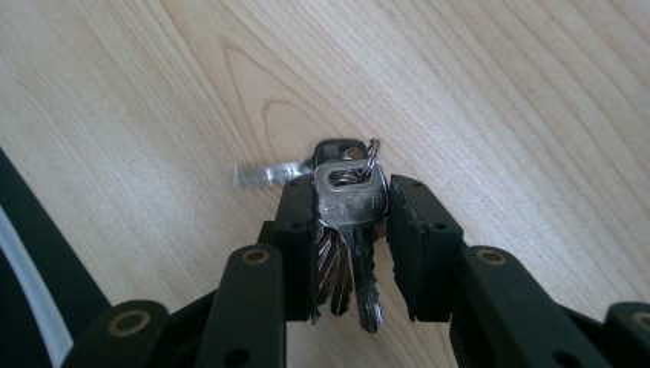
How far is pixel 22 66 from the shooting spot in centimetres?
13.7

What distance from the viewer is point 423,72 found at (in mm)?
126

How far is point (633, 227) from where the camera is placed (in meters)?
0.120

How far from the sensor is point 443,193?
0.125 metres

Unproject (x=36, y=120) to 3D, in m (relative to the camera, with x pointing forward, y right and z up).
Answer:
(0.137, -0.119, 0.026)

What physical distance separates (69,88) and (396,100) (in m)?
0.132

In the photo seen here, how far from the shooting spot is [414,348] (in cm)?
12.5

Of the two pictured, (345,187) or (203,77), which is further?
(203,77)

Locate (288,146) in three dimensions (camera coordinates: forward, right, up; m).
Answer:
(0.129, -0.014, 0.014)

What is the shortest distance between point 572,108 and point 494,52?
35 millimetres

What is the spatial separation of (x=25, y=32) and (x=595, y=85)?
8.88 inches

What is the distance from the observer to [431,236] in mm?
72

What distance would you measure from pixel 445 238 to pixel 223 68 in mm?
106

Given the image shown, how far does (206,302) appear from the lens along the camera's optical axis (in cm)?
6.6

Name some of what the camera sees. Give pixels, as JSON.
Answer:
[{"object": "ring", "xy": [373, 155]}]

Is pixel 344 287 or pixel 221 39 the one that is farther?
pixel 221 39

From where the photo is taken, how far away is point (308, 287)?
76 millimetres
